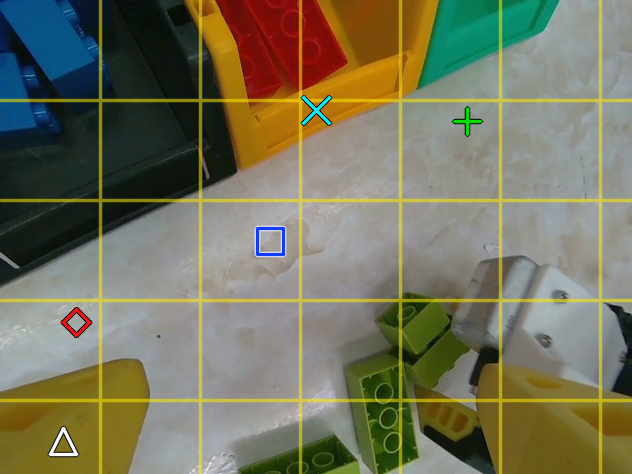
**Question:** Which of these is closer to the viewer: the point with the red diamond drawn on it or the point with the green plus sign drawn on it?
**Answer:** the point with the red diamond drawn on it

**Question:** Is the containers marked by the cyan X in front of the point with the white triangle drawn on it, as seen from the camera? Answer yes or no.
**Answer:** no

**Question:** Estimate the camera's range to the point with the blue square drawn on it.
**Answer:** roughly 233 mm

